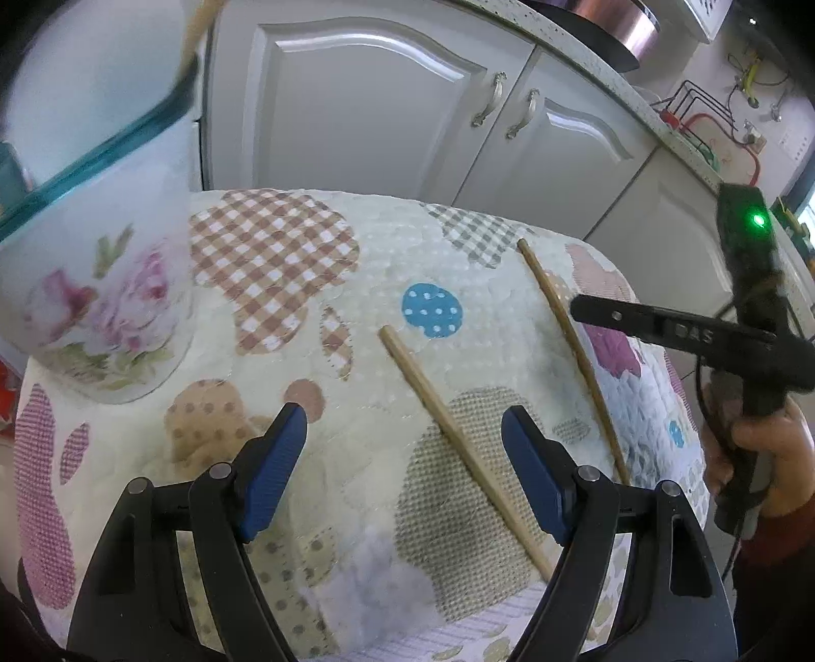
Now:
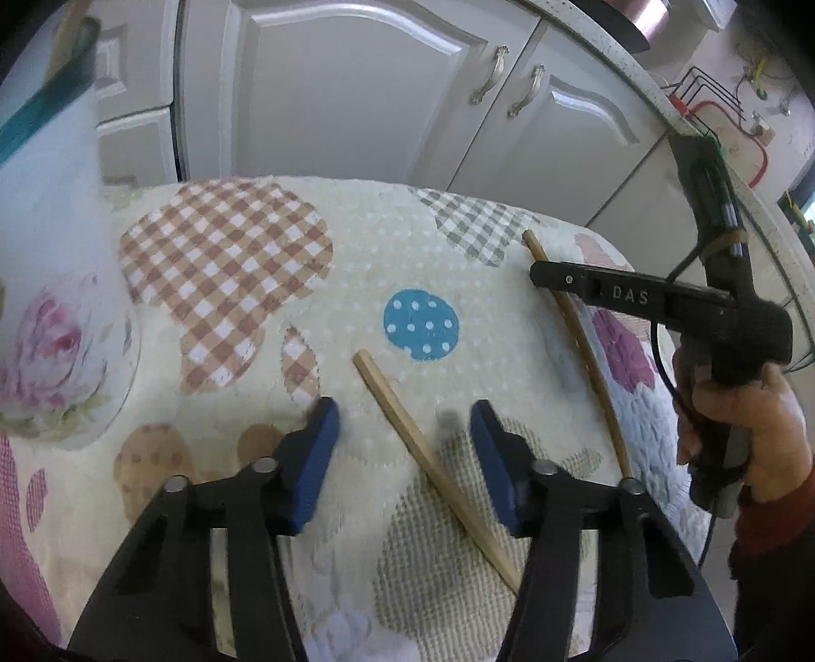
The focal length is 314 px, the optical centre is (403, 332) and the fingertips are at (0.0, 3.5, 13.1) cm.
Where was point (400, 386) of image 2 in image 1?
[417, 356]
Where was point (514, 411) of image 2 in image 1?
[510, 381]
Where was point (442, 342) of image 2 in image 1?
[449, 324]
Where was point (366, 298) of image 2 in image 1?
[387, 288]
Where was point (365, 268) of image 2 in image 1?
[386, 266]
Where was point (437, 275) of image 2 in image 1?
[444, 273]
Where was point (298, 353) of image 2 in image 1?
[334, 327]
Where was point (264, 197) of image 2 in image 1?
[300, 206]
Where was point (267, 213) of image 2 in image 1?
[303, 218]
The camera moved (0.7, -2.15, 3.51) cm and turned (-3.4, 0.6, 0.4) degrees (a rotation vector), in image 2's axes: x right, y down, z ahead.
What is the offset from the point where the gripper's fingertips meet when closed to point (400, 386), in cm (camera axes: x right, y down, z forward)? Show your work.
Match in image 1: (417, 356)
Lens distortion: small
With the camera's turn undone = (417, 356) rotated by (3.4, -0.6, -0.4) degrees = (414, 337)
Parallax in y = 337 - 386 = -49 px
Pixels from centre = 337 - 332 = 5 px
Depth = (focal length * move down - pixels from centre * move ahead) / parallax = (314 * (-2.15) - 5 * 3.51) / (-49) = (-675.1 - 17.55) / (-49) = -692.65 / (-49) = 14.1 cm
Right of the camera = (x - centre x) * depth / focal length = (400 - 403) * 14.1 / 314 = -0.1 cm
Down from the camera = (y - centre y) * depth / focal length = (386 - 332) * 14.1 / 314 = 2.4 cm
From the fingertips = (right, down, depth) - fingertips = (-0.1, 2.4, 14.1) - (0.0, 3.5, 13.1) = (-0.1, -1.1, 1.0) cm
Between the fingers? maybe
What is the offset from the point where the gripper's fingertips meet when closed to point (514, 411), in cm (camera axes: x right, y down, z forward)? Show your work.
Match in image 1: (510, 381)
Lens distortion: small
With the camera's turn undone = (510, 381) rotated by (3.4, -0.6, -0.4) degrees = (506, 361)
Parallax in y = 361 - 411 = -50 px
Pixels from centre = 361 - 332 = 29 px
Depth = (focal length * move down - pixels from centre * move ahead) / parallax = (314 * (-2.15) - 29 * 3.51) / (-50) = (-675.1 - 101.79) / (-50) = -776.89 / (-50) = 15.5 cm
Right of the camera: about 5.9 cm
Down from the camera: about 4.2 cm
From the fingertips = (right, down, depth) - fingertips = (5.9, 4.2, 15.5) - (0.0, 3.5, 13.1) = (5.9, 0.7, 2.4) cm
Between the fingers? no
